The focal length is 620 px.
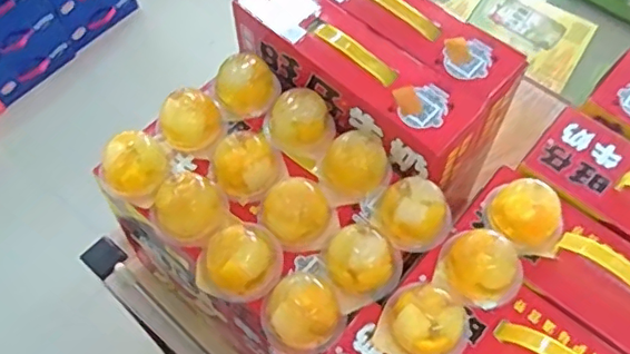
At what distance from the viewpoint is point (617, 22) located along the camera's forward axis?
2184 millimetres

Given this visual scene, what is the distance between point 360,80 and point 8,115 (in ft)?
5.817

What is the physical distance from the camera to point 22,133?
2.108m

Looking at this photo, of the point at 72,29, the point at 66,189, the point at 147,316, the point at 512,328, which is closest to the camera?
the point at 512,328

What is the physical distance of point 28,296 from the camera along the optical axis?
7.663 feet

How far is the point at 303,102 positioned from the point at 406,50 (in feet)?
0.370

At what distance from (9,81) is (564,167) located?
5.930 ft

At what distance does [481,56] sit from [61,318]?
2.219 m

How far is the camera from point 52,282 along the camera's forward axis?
2374 mm

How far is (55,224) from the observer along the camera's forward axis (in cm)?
235.3

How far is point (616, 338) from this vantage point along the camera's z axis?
1.665 feet

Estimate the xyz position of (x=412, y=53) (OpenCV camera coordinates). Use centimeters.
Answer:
(9.3, -11.8, 59.6)

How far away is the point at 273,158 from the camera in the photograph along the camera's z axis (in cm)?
57.6

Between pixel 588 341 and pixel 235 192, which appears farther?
pixel 235 192

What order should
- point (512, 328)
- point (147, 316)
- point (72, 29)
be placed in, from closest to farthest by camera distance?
point (512, 328) < point (147, 316) < point (72, 29)

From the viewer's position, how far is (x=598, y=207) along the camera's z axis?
1.866ft

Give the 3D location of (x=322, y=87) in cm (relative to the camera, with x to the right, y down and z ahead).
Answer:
(0.7, -8.8, 61.3)

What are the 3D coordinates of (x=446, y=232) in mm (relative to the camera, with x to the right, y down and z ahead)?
(117, 49, 549)

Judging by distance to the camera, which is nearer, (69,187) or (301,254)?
(301,254)

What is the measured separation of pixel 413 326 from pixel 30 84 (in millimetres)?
1857

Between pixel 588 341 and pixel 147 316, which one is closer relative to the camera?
pixel 588 341

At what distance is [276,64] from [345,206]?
0.176 m

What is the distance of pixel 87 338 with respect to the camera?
2415mm
